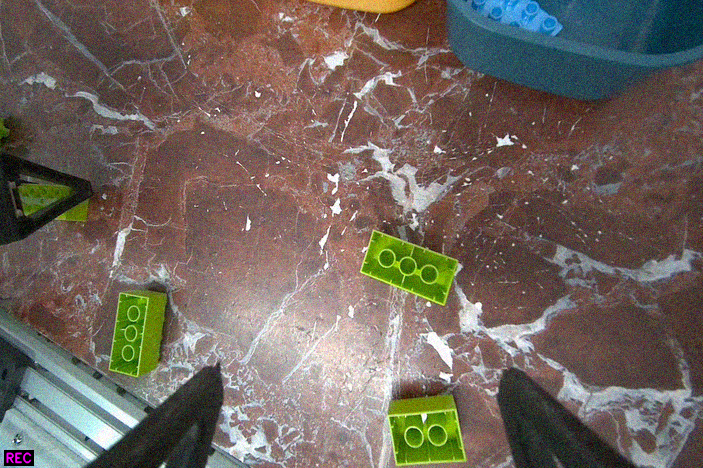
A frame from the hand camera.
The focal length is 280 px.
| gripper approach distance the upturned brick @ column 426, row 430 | 0.05 metres. |
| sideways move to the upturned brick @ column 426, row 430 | 0.05 metres to the right. |
